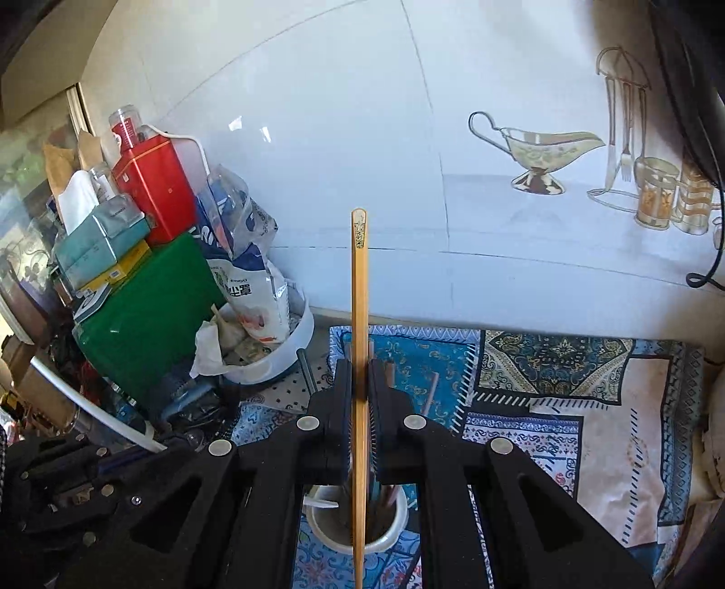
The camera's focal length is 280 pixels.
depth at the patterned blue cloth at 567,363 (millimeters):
303
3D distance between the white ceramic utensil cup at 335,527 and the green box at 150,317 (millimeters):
402
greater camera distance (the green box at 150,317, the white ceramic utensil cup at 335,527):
green box
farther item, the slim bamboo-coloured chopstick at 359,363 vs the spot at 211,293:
spot at 211,293
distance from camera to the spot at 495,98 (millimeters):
172
